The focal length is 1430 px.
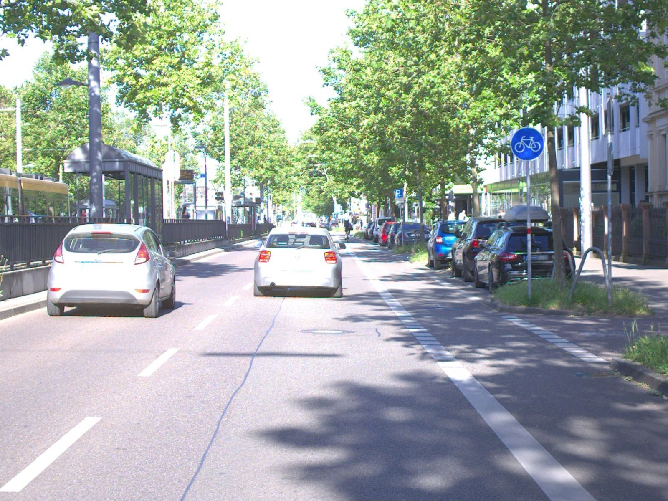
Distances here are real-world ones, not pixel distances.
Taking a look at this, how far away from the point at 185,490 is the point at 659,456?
3347 millimetres

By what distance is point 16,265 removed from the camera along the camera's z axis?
79.5 ft

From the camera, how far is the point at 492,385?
1347 cm

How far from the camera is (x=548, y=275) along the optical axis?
26.2 meters

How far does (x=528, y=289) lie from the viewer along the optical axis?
84.0 feet

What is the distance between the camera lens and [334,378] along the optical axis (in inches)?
547

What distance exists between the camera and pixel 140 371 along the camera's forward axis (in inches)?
553

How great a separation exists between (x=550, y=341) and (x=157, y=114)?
43.2 meters

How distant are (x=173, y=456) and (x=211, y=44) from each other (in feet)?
159

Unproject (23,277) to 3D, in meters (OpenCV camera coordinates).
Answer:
(-5.24, 0.44, 24.12)

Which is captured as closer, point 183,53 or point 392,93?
point 392,93

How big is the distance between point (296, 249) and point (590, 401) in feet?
50.9

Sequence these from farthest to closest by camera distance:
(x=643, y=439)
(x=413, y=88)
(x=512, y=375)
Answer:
(x=413, y=88) → (x=512, y=375) → (x=643, y=439)

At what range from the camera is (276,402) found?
11.9 meters

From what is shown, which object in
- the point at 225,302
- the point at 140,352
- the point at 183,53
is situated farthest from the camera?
the point at 183,53

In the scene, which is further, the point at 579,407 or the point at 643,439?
the point at 579,407

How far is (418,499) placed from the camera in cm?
799

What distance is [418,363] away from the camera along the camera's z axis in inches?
607

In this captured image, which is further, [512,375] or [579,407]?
[512,375]

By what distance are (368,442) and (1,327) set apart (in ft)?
32.9

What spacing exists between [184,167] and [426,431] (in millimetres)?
45032

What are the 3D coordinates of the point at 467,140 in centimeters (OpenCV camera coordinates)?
(463, -379, 4937)

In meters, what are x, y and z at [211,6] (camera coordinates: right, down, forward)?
(-4.88, -9.71, 57.23)
